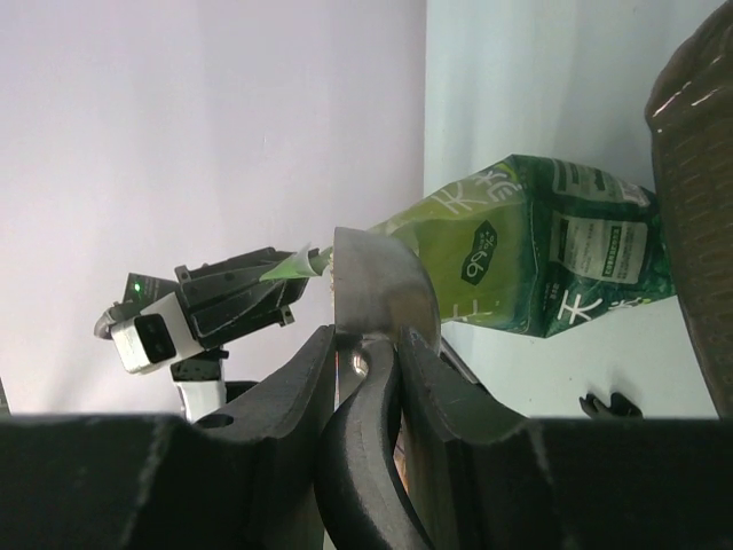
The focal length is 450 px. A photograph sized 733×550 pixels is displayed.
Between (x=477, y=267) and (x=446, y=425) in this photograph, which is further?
(x=477, y=267)

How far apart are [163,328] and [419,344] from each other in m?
0.33

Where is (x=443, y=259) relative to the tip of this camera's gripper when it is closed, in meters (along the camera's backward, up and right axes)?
(-0.126, 0.028, 0.045)

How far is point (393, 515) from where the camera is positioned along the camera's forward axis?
7.4 cm

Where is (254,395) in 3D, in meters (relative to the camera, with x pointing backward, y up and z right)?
(-0.085, -0.022, -0.022)

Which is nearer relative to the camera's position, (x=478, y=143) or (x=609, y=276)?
(x=609, y=276)

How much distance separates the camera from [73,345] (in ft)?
3.17

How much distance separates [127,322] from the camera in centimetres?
36.4

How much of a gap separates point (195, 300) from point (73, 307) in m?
0.73

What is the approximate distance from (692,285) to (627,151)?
0.604 ft

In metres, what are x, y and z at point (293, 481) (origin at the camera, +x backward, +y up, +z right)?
(-0.069, -0.031, -0.012)

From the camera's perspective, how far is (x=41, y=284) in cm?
92.1

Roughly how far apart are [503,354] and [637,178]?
0.33 m

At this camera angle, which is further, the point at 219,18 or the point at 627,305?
the point at 219,18

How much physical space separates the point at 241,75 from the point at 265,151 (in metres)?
0.15

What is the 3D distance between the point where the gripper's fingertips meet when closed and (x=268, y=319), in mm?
303

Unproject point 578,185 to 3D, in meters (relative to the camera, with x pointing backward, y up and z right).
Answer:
(-0.339, 0.071, 0.158)

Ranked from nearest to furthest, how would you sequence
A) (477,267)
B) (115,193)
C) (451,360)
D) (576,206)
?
(477,267)
(576,206)
(451,360)
(115,193)

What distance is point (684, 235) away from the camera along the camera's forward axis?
0.24 metres

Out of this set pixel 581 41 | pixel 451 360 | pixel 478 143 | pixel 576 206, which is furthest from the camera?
pixel 451 360

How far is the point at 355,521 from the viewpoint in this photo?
0.244 ft

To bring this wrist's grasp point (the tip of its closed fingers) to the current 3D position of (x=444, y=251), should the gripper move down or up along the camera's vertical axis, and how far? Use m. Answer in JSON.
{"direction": "up", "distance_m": 0.033}

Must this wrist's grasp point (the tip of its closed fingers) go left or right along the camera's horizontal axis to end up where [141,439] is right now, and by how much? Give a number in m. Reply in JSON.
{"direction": "left", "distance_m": 0.016}

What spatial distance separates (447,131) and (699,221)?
625 mm

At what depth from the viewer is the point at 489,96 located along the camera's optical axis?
2.056ft

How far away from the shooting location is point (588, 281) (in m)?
0.35

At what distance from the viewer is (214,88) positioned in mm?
886
